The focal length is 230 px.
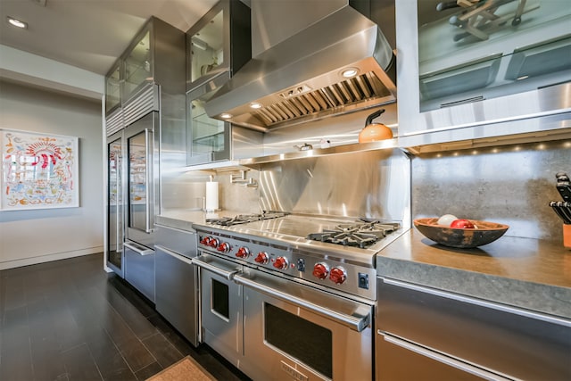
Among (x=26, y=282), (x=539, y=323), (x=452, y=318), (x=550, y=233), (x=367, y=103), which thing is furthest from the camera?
(x=26, y=282)

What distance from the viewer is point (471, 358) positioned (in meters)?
0.69

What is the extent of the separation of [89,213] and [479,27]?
556cm

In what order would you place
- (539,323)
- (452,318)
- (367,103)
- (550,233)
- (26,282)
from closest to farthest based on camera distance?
(539,323), (452,318), (550,233), (367,103), (26,282)

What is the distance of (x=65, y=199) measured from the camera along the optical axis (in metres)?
3.88

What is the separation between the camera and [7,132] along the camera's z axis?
11.1 feet

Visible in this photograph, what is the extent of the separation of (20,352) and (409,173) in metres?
2.99

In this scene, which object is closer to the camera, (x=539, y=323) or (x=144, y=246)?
(x=539, y=323)

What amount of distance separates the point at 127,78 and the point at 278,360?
339cm

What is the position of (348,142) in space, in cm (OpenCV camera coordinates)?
(45, -35, 164)

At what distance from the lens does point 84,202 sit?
13.5 ft

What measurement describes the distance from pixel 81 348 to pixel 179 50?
9.33 ft

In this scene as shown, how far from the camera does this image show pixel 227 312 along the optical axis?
146 cm

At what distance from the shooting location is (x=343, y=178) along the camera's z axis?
1.64 m

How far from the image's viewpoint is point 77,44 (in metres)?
2.63

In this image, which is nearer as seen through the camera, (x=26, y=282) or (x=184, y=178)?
(x=184, y=178)

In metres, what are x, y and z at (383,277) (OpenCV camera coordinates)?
(0.36, 0.32, 0.84)

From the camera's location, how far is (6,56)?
2.59m

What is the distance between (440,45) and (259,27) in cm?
132

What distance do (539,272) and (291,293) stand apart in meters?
0.87

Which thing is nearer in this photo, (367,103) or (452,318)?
(452,318)

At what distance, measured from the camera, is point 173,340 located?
1818mm

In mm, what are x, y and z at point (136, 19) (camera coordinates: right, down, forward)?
(-1496, -1715, 2299)
